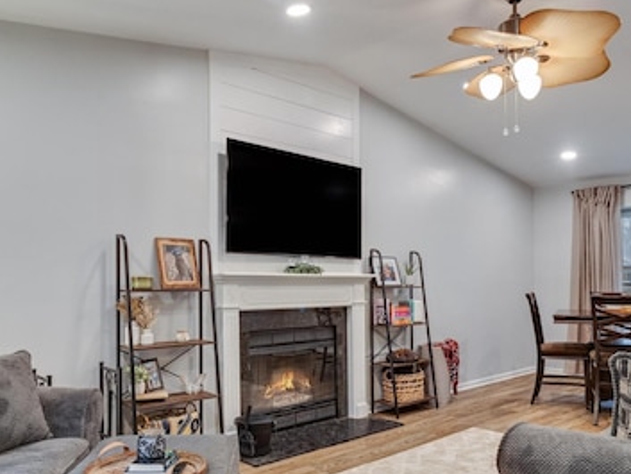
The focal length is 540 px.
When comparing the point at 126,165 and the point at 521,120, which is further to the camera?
the point at 521,120

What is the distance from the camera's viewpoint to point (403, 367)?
15.4 ft

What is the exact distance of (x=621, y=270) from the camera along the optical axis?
238 inches

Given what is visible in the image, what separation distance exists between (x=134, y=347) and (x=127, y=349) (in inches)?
3.1

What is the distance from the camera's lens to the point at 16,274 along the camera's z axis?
304 cm

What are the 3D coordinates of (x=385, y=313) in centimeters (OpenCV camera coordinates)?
(61, 68, 461)

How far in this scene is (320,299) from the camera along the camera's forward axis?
425cm

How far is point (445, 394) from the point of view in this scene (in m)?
4.77

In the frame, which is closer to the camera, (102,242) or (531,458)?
(531,458)

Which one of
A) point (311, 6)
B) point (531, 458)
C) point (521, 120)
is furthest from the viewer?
point (521, 120)

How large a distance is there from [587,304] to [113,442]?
5677 millimetres

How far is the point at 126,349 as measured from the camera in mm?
3290

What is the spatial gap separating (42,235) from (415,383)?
3.12 m

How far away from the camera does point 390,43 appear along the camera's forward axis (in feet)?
12.4

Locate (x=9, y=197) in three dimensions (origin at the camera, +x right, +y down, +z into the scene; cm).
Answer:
(-170, -21, 307)

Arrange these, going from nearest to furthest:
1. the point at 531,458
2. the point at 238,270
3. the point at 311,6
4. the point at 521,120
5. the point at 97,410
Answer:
the point at 531,458, the point at 97,410, the point at 311,6, the point at 238,270, the point at 521,120

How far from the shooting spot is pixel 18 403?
2302 millimetres

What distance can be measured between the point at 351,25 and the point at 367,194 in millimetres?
1569

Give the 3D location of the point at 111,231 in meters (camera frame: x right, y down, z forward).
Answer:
(-1.27, -0.02, 3.40)

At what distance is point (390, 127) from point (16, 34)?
2.97 meters

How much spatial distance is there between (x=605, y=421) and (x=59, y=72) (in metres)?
4.70

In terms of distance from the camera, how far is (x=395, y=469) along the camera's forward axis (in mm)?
3095

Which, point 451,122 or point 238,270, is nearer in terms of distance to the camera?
point 238,270
